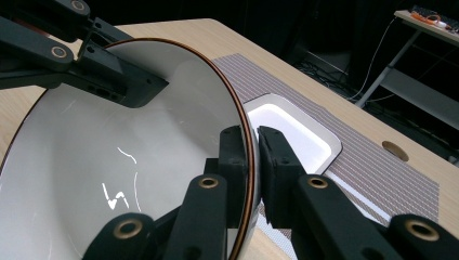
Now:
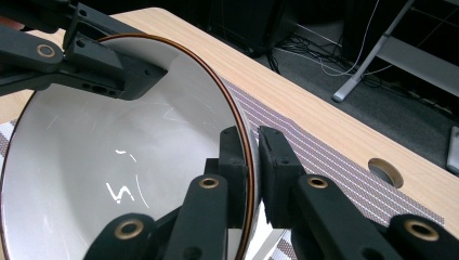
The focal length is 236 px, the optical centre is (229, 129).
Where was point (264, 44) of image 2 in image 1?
hidden
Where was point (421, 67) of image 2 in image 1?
[421, 98]
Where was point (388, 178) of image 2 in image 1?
[397, 154]
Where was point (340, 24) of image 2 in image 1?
[347, 54]
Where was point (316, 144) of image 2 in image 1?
[343, 125]
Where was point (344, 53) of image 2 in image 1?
[350, 81]
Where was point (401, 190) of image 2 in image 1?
[407, 163]
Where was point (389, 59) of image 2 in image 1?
[391, 88]
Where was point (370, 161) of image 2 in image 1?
[383, 143]
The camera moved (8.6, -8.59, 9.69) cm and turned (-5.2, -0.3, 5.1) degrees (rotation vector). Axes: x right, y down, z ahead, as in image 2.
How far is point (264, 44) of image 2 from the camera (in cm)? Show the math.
Match in image 1: hidden, so can't triangulate
Estimated depth ≈ 162.7 cm
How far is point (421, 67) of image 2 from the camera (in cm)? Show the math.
Match in image 1: (421, 98)
Lens distortion: small
With the camera's turn undone = (421, 98) rotated by (5.2, 0.3, -5.1) degrees = (422, 58)
Shift in y = 58 - 67 = -9 px, too small to triangulate
Estimated depth ≈ 149.8 cm
